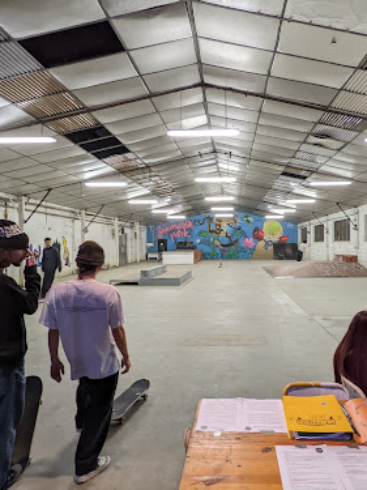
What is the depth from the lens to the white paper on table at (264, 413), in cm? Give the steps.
Edge pixels: (242, 416), (284, 416)
Actual size across the view ≈ 19.4 cm
Apparent size = 284 - 242 = 42 px
Focal length ≈ 330 px
Depth = focal length * actual size / apparent size = 330 * 19.4 / 42 = 152.4 cm
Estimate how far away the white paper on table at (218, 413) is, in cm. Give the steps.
Edge pixels: (196, 415), (240, 415)
Actual size across the view ≈ 20.7 cm
Apparent size = 240 - 196 = 44 px
Depth = focal length * actual size / apparent size = 330 * 20.7 / 44 = 155.2 cm
